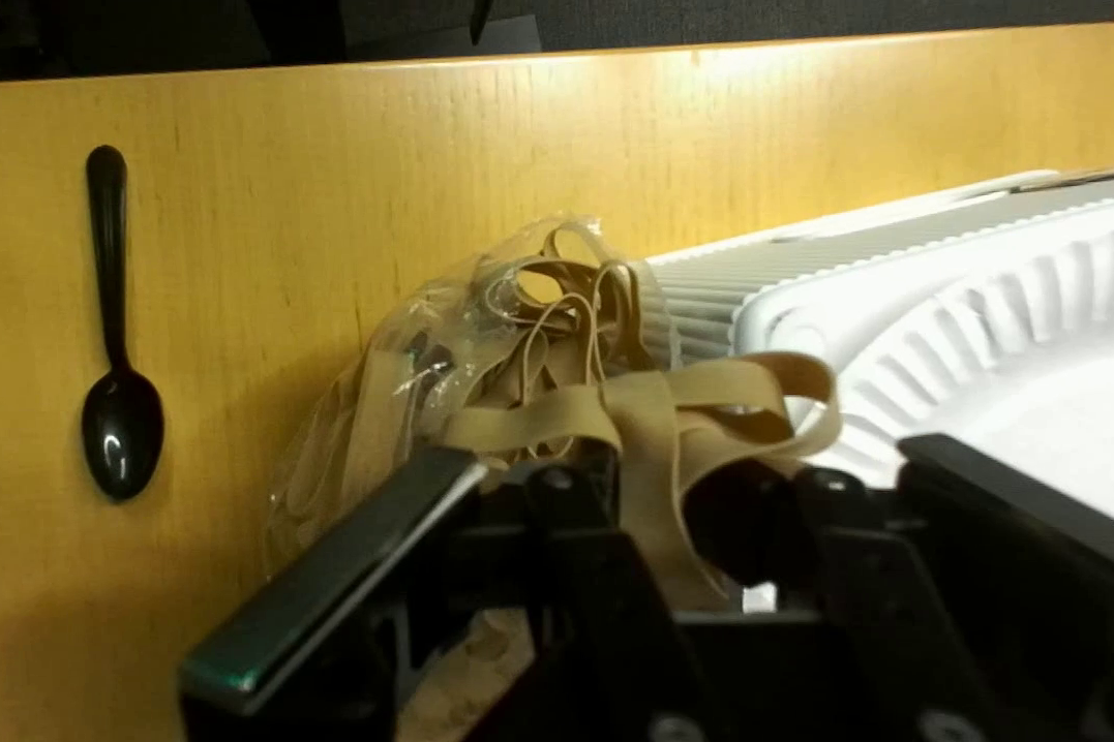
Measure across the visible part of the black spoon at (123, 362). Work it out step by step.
True size ≈ 15.8 cm
Opposite edges: (123, 157), (123, 500)
Apparent size = 500 - 157 = 343 px
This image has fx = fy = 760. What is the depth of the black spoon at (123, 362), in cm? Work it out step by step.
Distance = focal length * true size / apparent size = 760 * 15.8 / 343 = 35.0 cm
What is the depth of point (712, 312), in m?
0.244
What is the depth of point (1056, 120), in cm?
41.5
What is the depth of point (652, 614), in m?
0.087
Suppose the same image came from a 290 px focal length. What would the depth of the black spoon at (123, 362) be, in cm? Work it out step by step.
Distance = focal length * true size / apparent size = 290 * 15.8 / 343 = 13.4 cm
